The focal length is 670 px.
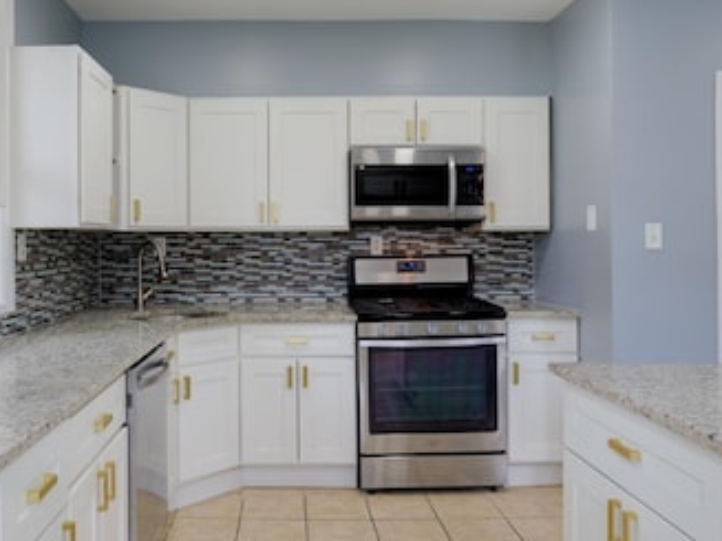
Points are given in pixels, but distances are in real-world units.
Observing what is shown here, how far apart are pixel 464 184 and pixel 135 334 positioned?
1.89m

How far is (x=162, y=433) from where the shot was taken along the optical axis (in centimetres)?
254

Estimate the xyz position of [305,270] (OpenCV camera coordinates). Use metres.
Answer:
(-0.33, 0.00, 3.87)

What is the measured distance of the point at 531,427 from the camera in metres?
3.54

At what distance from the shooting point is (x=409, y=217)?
3.60 m

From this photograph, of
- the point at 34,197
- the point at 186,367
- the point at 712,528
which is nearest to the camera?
the point at 712,528

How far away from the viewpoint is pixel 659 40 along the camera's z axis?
3185 mm

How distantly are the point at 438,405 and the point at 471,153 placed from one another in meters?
1.32

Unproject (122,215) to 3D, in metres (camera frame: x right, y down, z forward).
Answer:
(-1.16, -0.27, 3.11)

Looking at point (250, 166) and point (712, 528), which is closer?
point (712, 528)

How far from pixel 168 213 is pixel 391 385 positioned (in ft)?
4.75

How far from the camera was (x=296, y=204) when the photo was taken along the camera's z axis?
3.61 metres

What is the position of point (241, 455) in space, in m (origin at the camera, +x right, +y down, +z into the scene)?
(-0.61, 0.93, 3.34)

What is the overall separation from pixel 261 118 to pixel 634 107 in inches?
71.5

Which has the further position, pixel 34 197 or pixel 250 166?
pixel 250 166

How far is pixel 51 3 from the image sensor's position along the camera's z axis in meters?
3.04

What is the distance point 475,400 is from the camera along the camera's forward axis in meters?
3.45

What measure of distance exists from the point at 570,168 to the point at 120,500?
2.70 m

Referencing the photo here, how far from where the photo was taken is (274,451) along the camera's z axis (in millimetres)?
3366

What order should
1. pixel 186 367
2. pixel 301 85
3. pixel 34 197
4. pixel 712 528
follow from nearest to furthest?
pixel 712 528, pixel 34 197, pixel 186 367, pixel 301 85

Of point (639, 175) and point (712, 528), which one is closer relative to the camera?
point (712, 528)

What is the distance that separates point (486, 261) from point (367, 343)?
104 cm

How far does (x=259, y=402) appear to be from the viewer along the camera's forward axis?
335 cm
